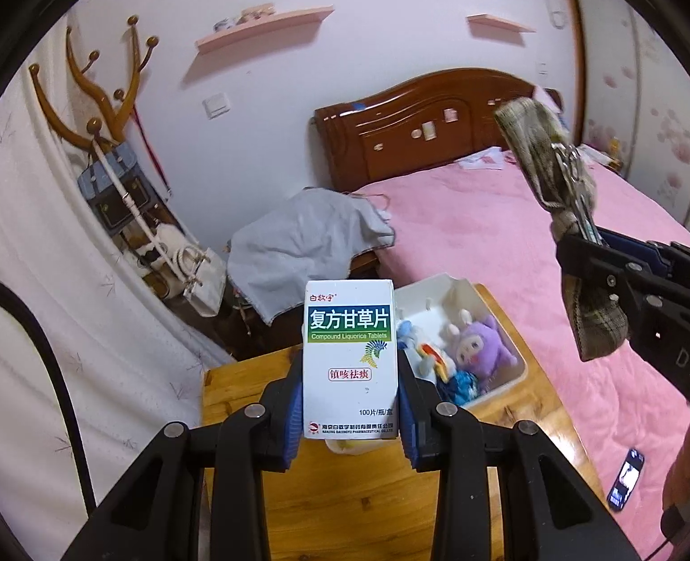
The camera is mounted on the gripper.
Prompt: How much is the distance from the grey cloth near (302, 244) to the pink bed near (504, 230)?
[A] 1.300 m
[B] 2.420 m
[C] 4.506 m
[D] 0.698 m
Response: [D]

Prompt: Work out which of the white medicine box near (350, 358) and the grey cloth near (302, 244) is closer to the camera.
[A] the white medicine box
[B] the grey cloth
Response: [A]

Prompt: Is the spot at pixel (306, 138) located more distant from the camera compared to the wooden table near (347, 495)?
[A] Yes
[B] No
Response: [A]

